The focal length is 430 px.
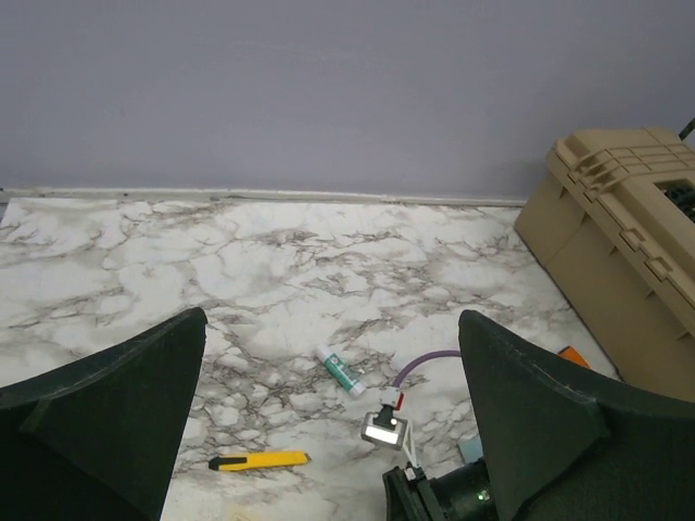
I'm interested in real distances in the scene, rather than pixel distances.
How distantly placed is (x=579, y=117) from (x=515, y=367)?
78.3 centimetres

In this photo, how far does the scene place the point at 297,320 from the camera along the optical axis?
1.911ft

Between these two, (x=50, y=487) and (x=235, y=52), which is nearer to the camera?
(x=50, y=487)

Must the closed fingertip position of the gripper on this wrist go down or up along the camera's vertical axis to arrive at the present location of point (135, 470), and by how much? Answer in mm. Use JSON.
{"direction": "down", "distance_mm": 29}

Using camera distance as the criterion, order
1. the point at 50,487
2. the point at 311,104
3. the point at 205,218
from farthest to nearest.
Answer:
the point at 205,218 → the point at 311,104 → the point at 50,487

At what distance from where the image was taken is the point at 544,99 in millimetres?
688

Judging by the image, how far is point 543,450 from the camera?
0.280 feet

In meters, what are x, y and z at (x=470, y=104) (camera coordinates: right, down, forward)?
(0.189, -0.255, 0.670)

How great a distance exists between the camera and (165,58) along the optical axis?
1.729 ft

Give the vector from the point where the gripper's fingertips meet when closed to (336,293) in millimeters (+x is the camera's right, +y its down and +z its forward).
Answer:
(-15, 22, 476)

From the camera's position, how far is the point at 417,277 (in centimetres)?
67.6

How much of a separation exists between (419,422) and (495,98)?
0.502m

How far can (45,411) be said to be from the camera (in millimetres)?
70

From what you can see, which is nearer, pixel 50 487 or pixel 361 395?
pixel 50 487

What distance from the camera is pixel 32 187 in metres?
0.629

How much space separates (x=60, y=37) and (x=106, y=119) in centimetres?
11.0

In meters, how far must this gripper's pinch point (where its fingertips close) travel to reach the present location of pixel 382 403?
0.302

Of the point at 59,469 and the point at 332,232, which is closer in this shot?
the point at 59,469

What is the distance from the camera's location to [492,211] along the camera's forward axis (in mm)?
820

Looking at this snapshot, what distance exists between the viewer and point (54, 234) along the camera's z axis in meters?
0.582

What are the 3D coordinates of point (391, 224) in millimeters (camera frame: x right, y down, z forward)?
(70, -72, 737)

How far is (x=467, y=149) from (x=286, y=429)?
0.543m

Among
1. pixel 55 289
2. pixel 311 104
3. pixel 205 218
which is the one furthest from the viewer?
pixel 205 218

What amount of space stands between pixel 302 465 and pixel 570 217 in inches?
20.94

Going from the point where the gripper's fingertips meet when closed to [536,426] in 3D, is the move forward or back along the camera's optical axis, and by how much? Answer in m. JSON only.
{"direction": "back", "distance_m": 0.060}

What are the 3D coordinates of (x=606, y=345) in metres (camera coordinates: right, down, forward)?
(0.393, 0.123, 0.649)

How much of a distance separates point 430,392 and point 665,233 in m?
0.363
